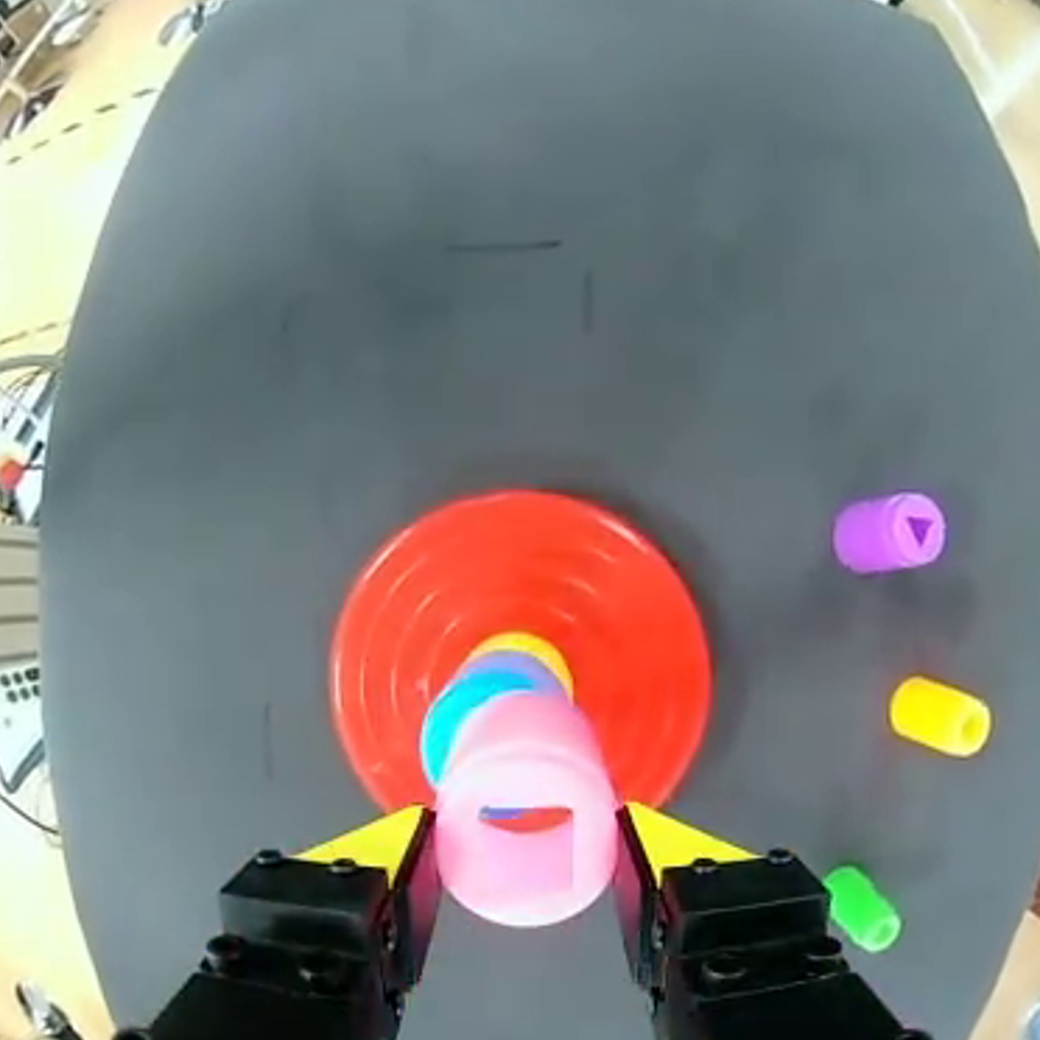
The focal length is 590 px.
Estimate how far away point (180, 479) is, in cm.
27.2
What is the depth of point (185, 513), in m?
0.273
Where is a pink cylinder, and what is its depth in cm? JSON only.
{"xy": [526, 798], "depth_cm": 10.6}
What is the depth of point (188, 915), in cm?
28.5
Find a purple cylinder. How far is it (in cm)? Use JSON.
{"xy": [893, 532], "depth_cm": 22.0}
